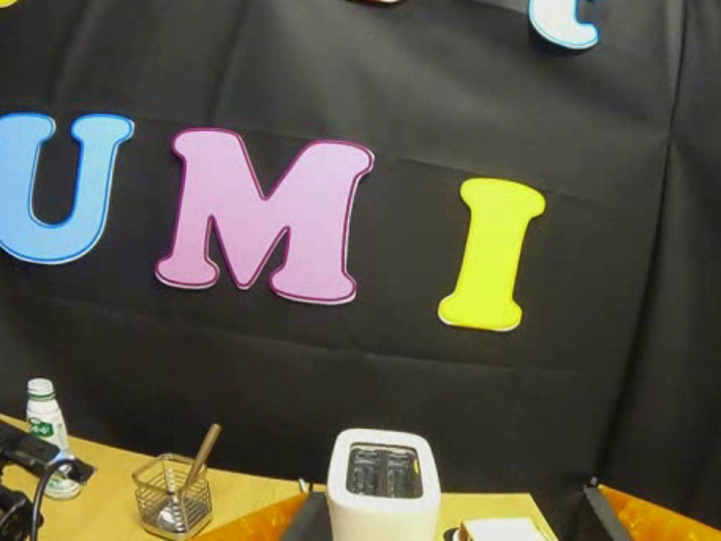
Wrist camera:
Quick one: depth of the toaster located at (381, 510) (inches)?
about 18.5 in
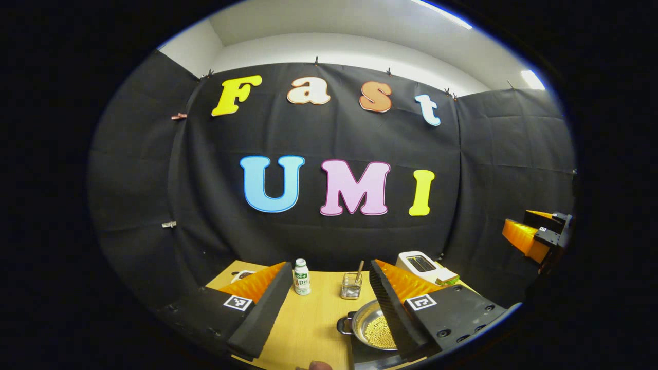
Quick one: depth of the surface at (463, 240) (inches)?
about 32.2 in
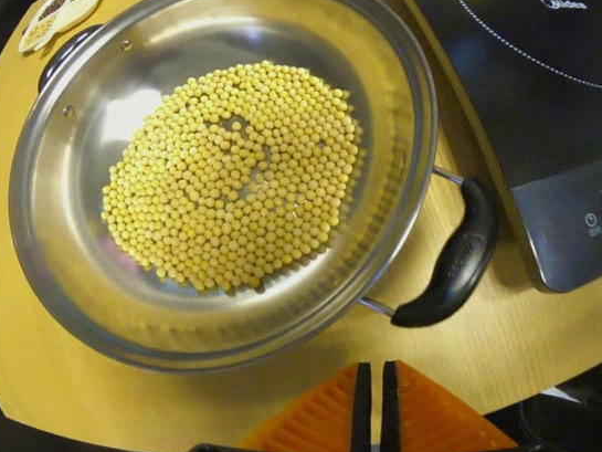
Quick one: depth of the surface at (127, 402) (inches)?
about 8.9 in
